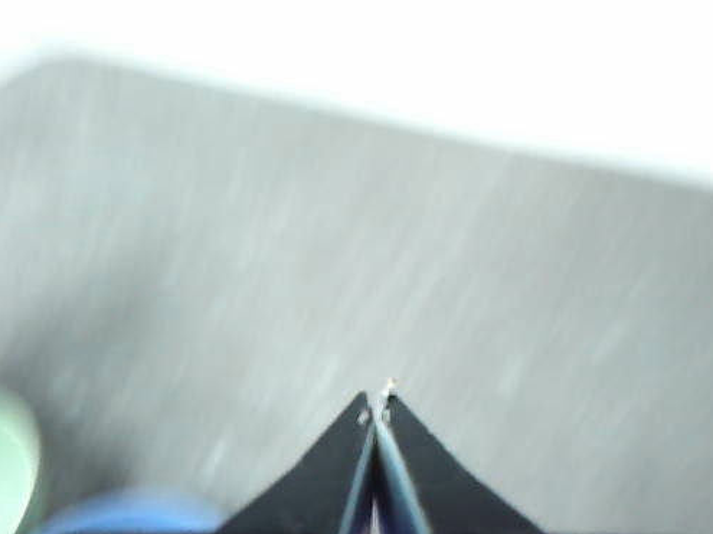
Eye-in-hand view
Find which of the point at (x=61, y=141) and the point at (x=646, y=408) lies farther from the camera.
point at (x=61, y=141)
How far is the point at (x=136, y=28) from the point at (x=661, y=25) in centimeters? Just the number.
65.4
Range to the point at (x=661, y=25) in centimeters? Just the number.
61.9
